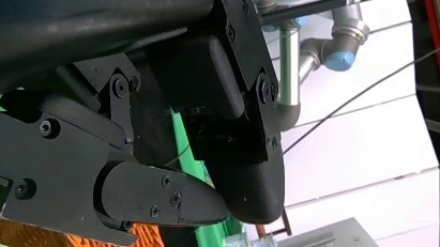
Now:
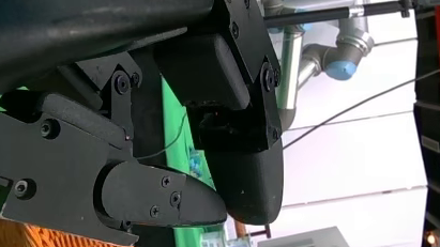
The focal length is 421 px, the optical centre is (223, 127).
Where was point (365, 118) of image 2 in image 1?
[369, 106]
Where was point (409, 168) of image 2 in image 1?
[417, 151]
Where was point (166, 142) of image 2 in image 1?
[179, 151]
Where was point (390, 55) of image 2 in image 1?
[386, 40]
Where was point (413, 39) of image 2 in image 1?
[407, 22]
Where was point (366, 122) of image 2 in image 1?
[370, 110]
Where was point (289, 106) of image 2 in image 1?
[293, 102]
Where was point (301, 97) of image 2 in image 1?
[303, 92]
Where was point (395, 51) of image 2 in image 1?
[390, 36]
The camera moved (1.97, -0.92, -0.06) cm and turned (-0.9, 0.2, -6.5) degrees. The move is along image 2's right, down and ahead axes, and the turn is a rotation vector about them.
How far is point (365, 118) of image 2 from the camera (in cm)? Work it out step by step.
Match in image 1: (369, 106)
Lens distortion: small
Corrected for the turn = (369, 106) rotated by (0.9, -0.2, 6.5) degrees = (369, 116)
Disparity in x = 369 - 365 = 4 px, too small to triangulate
Depth by eye ~ 214.4 cm
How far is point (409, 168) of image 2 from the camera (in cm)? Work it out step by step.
Match in image 1: (417, 151)
Lens distortion: small
Corrected for the turn = (417, 151) rotated by (0.9, -0.2, 6.5) degrees = (411, 166)
Disparity in x = 411 - 409 = 2 px, too small to triangulate
Depth by eye ~ 217.9 cm
